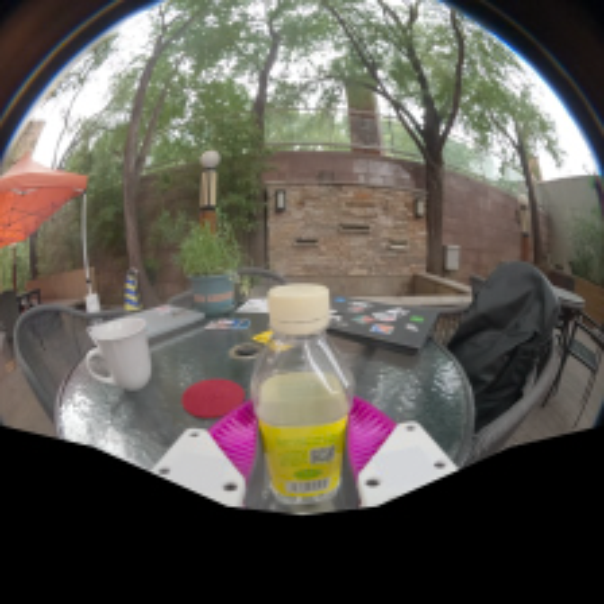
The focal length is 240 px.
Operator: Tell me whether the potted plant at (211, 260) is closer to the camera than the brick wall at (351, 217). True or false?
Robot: True
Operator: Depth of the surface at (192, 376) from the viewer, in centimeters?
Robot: About 32.8 centimeters
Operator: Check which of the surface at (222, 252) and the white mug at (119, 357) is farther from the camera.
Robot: The surface at (222, 252)
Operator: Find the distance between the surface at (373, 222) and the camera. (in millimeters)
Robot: About 3322 millimeters
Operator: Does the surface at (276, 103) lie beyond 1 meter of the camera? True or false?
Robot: True
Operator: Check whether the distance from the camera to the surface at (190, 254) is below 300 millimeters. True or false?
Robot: False
